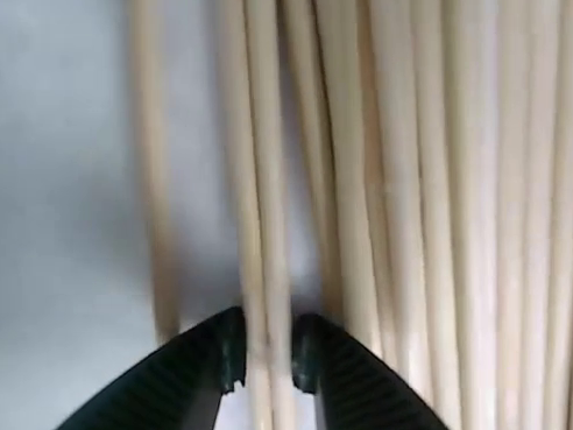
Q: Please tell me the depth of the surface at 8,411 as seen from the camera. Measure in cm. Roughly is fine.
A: The surface at 8,411 sits about 13cm away.
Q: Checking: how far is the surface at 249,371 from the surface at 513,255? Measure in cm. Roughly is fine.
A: They're about 7cm apart.
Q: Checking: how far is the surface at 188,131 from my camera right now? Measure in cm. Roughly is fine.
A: Roughly 12cm.
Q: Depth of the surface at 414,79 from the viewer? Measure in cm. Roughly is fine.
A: Around 12cm.
